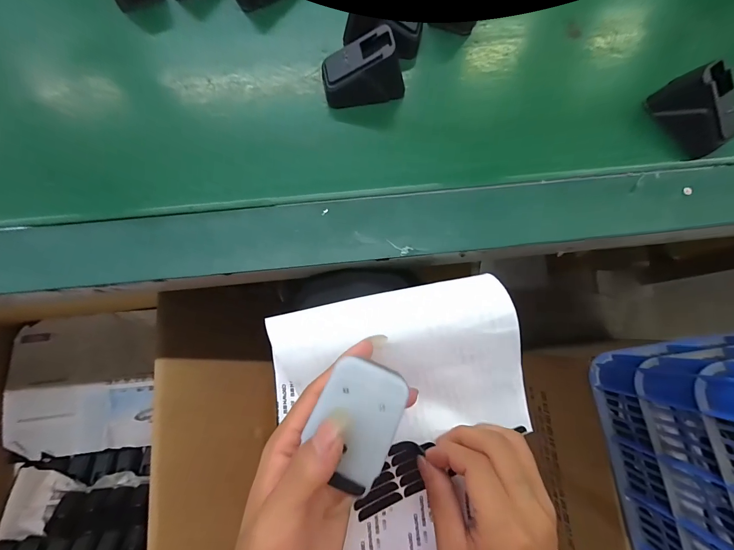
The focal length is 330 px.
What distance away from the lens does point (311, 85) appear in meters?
0.293

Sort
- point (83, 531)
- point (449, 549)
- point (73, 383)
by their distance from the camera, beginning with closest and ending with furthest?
1. point (449, 549)
2. point (83, 531)
3. point (73, 383)

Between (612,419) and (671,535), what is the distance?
15.2 centimetres

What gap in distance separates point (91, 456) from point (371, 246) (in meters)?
0.783

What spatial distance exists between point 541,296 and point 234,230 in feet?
3.058

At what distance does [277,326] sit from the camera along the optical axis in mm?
224

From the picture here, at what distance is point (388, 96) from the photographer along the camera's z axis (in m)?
0.287

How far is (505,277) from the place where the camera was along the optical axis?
933 mm

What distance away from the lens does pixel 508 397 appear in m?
0.267

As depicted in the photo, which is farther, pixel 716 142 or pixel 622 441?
pixel 622 441

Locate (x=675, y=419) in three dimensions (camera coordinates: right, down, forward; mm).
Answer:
(406, 190, 429)

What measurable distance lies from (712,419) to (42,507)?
1059mm

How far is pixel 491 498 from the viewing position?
19.8cm

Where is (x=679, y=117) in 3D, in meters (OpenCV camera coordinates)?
(0.267, -0.134, 0.278)

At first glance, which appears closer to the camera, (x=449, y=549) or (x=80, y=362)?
(x=449, y=549)

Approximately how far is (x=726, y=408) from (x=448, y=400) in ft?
1.128

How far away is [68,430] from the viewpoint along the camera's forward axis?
0.648 m

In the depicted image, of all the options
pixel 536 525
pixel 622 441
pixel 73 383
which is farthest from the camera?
pixel 73 383

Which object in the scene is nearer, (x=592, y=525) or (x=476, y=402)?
(x=476, y=402)

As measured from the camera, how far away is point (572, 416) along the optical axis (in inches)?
27.64

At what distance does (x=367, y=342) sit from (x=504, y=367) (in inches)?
4.71

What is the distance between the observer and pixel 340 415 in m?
0.165

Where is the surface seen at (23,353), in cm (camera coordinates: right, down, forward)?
(-69.4, 15.8, 65.8)
